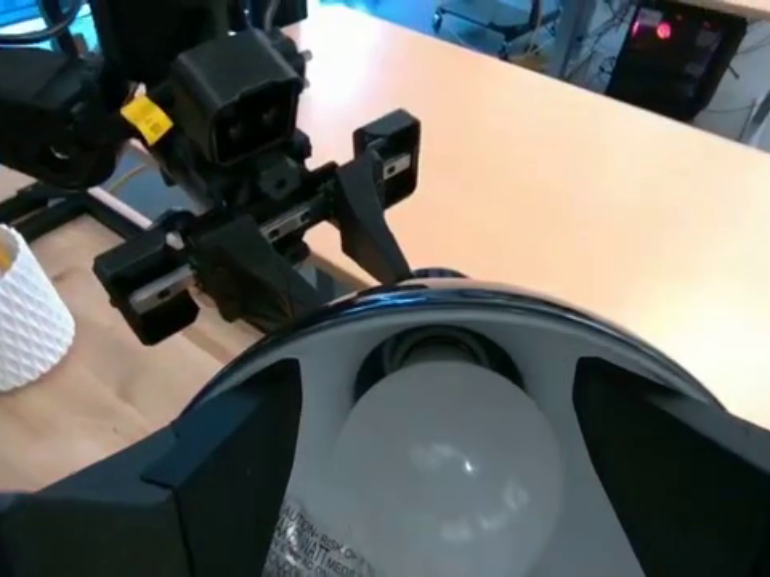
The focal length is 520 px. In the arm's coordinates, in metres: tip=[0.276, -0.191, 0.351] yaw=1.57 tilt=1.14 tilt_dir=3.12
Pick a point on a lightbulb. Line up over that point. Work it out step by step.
Lightbulb: pixel (448, 457)
Spot straight below the gripper: (442, 377)
Gap right in the image ~ 0.005 m
Gap up in the image ~ -0.003 m
Image right, in the arm's axes = (cos(yaw), sin(yaw)) = (cos(1.57), sin(1.57)) = (0.001, 1.000)
Image up, in the arm's axes = (-sin(yaw), cos(yaw)) = (-1.000, 0.001)
Move = gap right * image right + gap up * image up = 0.005 * (0.001, 1.000) + (-0.003) * (-1.000, 0.001) = (0.003, 0.005) m
Goal = tip + move = (0.276, -0.191) + (0.003, 0.005) = (0.279, -0.186) m
Length of the move = sqrt(0.003**2 + 0.005**2) = 0.006 m
Lined up before the move (within 0.02 m)? 0.006 < 0.02, so yes
